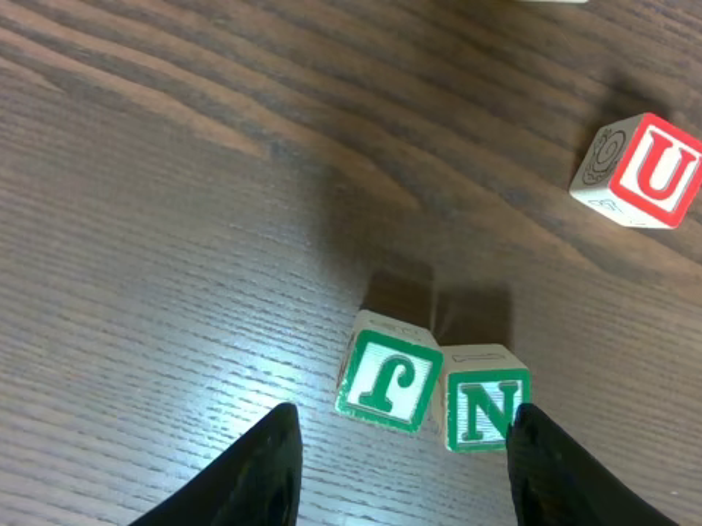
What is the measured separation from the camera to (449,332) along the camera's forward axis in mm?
186

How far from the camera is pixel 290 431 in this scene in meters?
0.088

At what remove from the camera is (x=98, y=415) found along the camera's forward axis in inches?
7.45

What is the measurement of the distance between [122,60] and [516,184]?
0.497 feet

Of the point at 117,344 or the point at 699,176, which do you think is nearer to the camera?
the point at 699,176

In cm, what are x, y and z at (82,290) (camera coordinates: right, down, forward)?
(-9.8, 1.0, 18.5)

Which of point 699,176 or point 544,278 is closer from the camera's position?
point 699,176

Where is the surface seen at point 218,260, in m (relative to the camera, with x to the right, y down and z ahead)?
(-0.049, -0.001, 0.184)

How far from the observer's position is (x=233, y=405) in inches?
7.44

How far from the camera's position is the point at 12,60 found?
177 millimetres

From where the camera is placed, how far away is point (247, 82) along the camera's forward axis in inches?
6.98

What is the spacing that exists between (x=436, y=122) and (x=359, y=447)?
132mm

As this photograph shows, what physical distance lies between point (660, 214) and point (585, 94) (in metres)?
0.058

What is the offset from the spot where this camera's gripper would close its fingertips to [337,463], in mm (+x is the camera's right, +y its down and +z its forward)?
(-14, 47, 97)

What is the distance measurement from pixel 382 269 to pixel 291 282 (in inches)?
1.37

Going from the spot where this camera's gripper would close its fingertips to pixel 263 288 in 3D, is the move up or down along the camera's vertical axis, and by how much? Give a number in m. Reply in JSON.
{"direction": "up", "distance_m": 0.024}

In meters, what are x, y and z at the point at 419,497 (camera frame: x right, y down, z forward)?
(0.028, 0.097, 0.193)

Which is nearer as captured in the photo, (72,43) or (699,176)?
(699,176)

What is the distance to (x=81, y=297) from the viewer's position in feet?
0.606

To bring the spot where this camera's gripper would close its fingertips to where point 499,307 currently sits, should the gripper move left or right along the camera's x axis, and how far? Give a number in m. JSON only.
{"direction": "right", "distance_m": 0.050}

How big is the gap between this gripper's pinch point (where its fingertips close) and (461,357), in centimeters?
8.3

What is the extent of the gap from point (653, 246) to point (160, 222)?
0.636 feet

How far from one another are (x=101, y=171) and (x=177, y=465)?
11.4 cm

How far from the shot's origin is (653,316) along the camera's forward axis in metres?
0.186

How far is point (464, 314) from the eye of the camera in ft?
0.609
